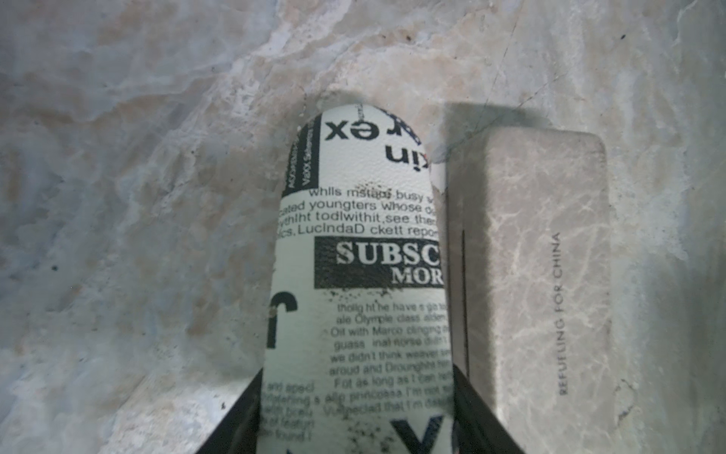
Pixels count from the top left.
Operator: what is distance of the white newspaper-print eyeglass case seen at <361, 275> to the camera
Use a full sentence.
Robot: Relative to the camera, the white newspaper-print eyeglass case seen at <361, 275> sits at a depth of 8.7 cm.
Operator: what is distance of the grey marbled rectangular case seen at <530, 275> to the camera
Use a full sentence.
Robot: Relative to the camera, the grey marbled rectangular case seen at <530, 275> sits at a depth of 11.3 cm.
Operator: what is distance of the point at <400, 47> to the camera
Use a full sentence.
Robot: Relative to the camera, the point at <400, 47> sits at a depth of 13.9 cm.
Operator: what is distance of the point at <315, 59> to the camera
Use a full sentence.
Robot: Relative to the camera, the point at <315, 59> sits at a depth of 13.1 cm.
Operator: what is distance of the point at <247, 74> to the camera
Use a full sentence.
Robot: Relative to the camera, the point at <247, 74> sits at a depth of 12.5 cm.
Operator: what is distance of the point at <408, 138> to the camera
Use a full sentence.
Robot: Relative to the camera, the point at <408, 138> sits at a depth of 11.1 cm.
